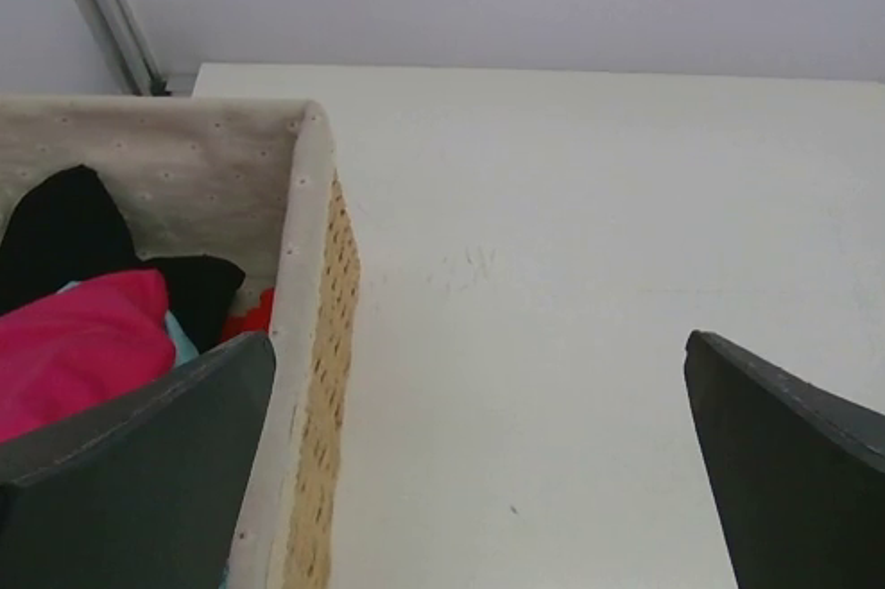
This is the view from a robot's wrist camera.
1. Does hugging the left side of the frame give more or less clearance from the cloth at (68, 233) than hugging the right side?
Less
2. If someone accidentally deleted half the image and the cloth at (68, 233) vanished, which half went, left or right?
Left
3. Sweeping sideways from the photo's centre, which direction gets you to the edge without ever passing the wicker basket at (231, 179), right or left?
Right
